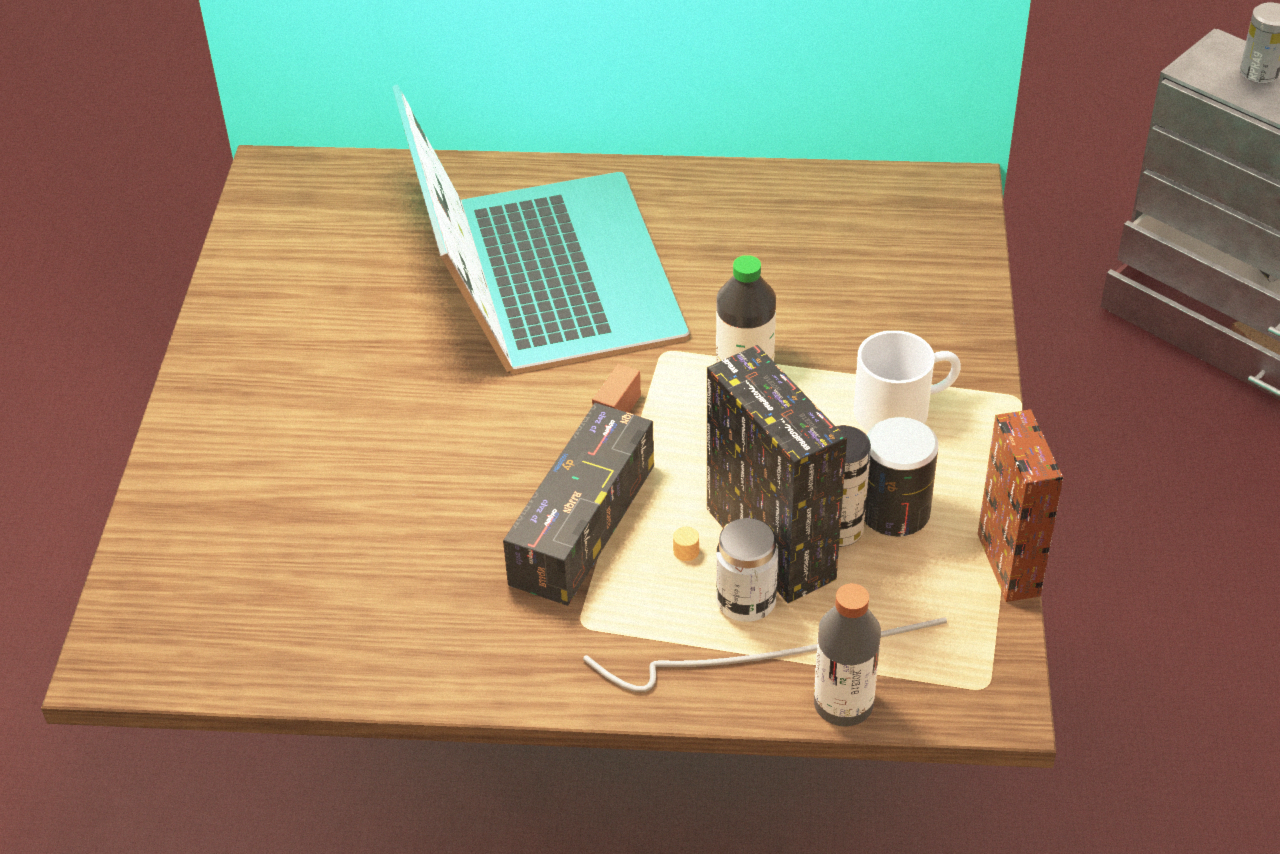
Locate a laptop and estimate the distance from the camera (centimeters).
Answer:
(550, 264), 234.3 centimeters

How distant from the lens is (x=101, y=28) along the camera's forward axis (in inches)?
172.83

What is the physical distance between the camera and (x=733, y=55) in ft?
7.850

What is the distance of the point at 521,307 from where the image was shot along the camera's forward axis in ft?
7.511

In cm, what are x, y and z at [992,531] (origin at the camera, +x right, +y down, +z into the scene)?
(35.8, 10.6, 198.5)

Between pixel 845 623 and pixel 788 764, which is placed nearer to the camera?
pixel 845 623

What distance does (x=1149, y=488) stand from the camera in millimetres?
3334

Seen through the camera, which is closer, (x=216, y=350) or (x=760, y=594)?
(x=760, y=594)

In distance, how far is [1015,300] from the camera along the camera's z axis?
3.679 metres

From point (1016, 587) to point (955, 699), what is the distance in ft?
0.468

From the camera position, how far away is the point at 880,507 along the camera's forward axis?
201.3cm

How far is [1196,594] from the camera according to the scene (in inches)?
124.75

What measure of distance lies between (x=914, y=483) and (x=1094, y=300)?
181.2 cm

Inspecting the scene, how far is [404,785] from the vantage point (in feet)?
9.659

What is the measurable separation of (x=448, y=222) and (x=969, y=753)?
2.722ft

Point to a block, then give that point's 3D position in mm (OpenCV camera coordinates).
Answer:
(620, 389), at (-21, -41, 2150)

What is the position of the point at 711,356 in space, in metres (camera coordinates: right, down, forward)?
(0.082, -0.081, 2.241)

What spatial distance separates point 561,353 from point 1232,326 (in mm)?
1752

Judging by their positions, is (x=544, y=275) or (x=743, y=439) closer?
(x=743, y=439)
